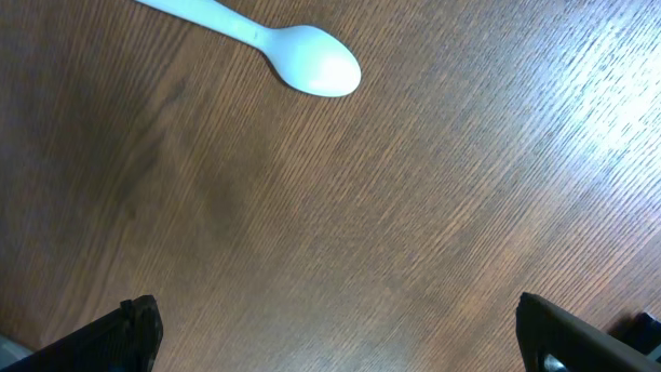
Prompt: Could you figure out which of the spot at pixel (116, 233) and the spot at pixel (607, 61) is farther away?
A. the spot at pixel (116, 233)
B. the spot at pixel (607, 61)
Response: A

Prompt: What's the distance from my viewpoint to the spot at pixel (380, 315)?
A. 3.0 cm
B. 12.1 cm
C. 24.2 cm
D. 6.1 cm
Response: C

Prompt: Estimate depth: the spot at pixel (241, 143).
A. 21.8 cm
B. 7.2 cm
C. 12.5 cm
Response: A

